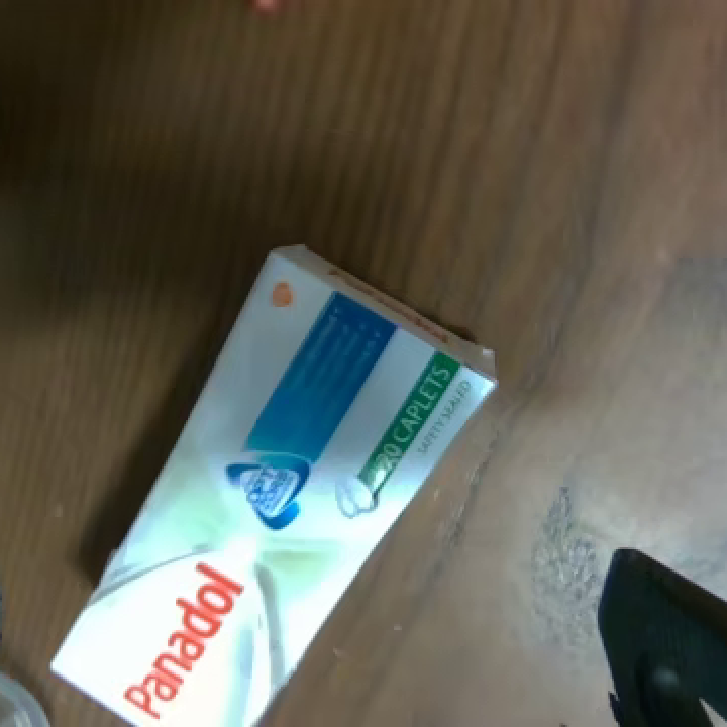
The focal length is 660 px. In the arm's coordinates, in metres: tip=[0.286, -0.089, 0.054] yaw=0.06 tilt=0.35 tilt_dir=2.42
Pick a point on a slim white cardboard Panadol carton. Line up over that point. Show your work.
Slim white cardboard Panadol carton: pixel (348, 386)
Where the gripper would land: (350, 496)
Error right in the image ≈ -0.001 m
Error up in the image ≈ 0.023 m
Image right, in the arm's axes = (cos(yaw), sin(yaw)) = (cos(0.06), sin(0.06)) = (0.998, 0.060)
Image up, in the arm's axes = (-sin(yaw), cos(yaw)) = (-0.060, 0.998)
Move = error right * image right + error up * image up = -0.001 * (0.998, 0.060) + 0.023 * (-0.060, 0.998) = (-0.002, 0.023) m
Target = tip + move = (0.286, -0.089) + (-0.002, 0.023) = (0.284, -0.066) m
Distance to move = sqrt((-0.002)^2 + 0.023^2) = 0.023 m
Lined up before moving (within 0.02 m)? 0.023 >= 0.02, so no
